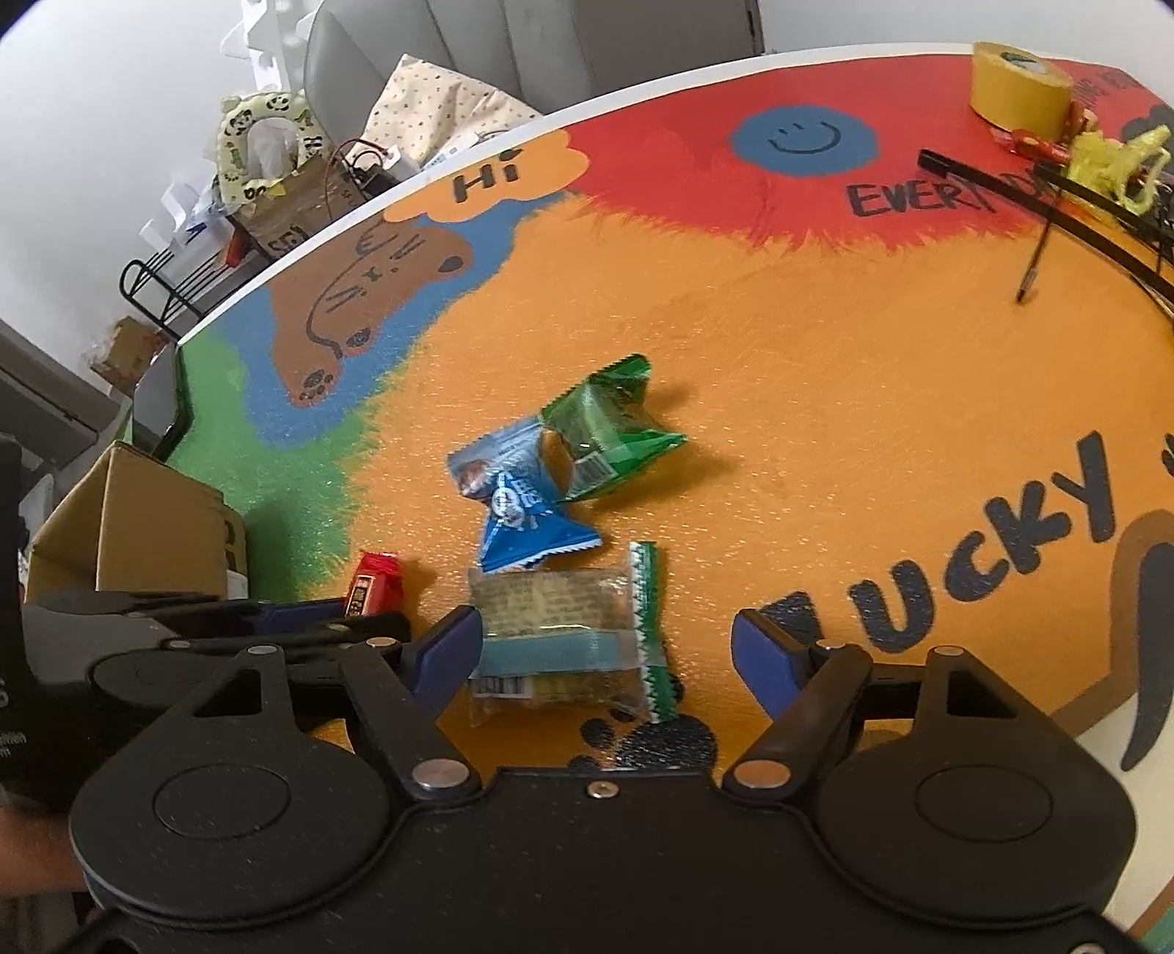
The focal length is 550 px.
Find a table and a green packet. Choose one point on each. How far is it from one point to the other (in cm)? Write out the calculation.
Table: at (844, 411), depth ≈ 20.7 cm
Green packet: at (609, 433), depth ≈ 19.2 cm
Gap in the image plane ≈ 9.7 cm
Depth gap = 20.7 - 19.2 = 1.5 cm
Straight-line distance = √(gap in the image plane² + depth gap²) = √(9.7² + 1.5²) = 9.8 cm
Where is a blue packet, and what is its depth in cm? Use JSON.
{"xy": [517, 506], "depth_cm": 19.4}
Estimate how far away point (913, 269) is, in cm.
22.2
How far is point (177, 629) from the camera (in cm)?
15.0
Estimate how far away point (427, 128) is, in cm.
71.6
